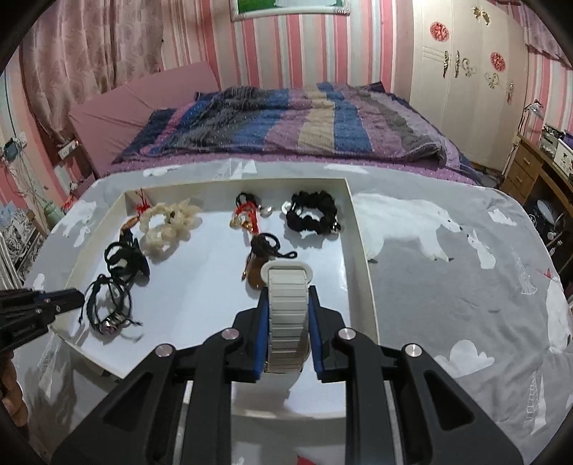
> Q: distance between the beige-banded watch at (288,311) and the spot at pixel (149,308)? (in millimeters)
165 millimeters
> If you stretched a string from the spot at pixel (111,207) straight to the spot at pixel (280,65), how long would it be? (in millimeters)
2693 millimeters
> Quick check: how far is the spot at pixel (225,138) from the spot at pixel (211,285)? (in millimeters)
994 millimeters
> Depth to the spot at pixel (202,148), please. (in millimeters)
1011 millimeters
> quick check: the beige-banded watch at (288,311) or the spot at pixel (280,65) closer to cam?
the beige-banded watch at (288,311)
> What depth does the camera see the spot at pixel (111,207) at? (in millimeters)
248 millimeters
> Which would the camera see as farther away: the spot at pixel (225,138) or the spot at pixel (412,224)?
the spot at pixel (225,138)
